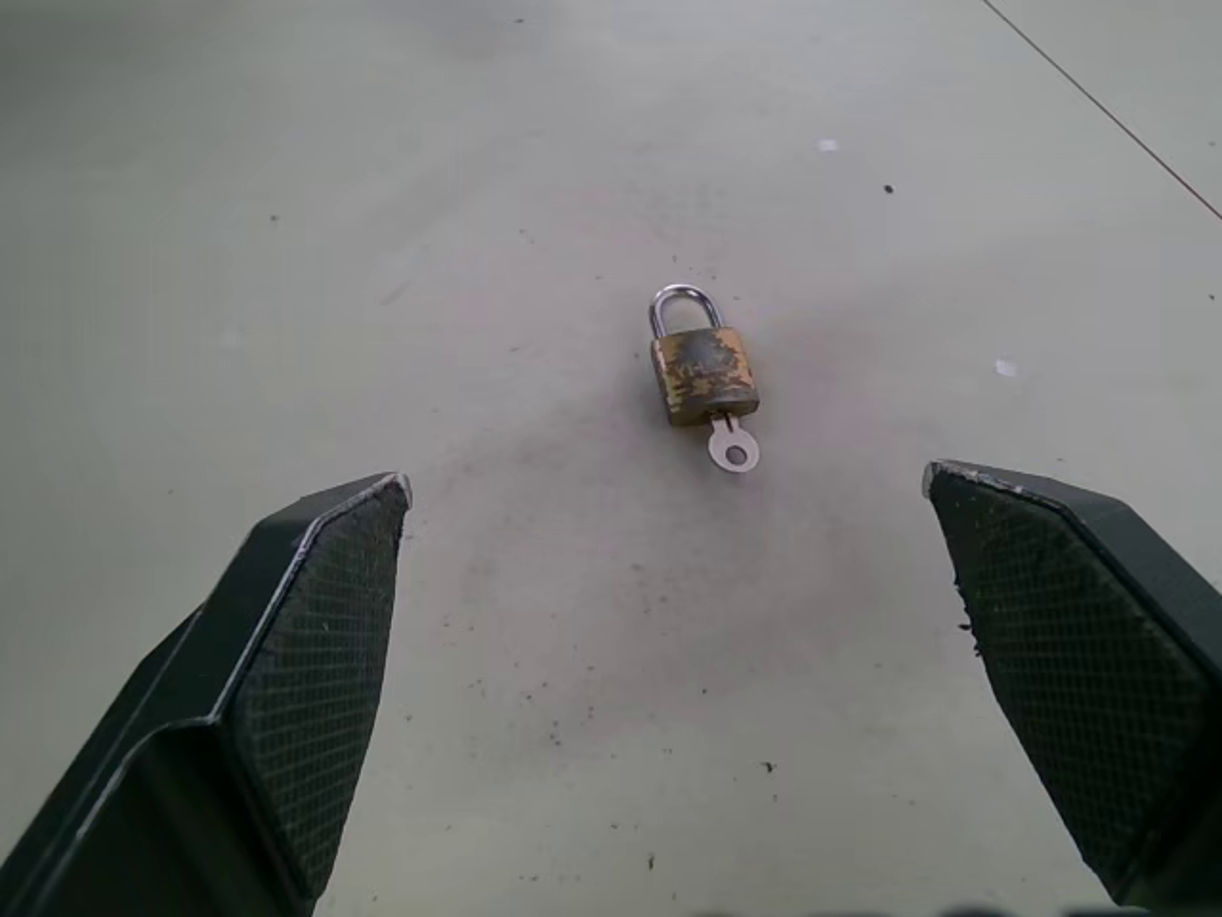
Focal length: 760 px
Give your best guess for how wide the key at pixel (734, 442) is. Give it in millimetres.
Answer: 12 mm
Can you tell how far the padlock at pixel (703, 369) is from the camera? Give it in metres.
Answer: 0.196 m
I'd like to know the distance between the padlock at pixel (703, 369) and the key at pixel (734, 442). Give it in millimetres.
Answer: 20 mm
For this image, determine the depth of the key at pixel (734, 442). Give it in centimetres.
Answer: 19.5 cm
